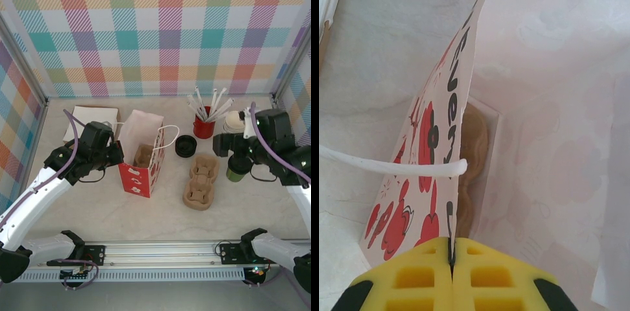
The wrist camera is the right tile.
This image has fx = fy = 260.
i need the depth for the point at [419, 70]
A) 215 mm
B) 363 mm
B
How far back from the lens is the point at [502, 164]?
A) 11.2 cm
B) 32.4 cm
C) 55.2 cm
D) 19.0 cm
B
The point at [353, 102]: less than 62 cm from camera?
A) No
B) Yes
B
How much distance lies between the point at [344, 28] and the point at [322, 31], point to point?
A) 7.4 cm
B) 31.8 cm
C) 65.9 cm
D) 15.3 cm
A
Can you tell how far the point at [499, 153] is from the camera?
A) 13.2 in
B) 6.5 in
A
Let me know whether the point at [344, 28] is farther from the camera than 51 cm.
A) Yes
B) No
B
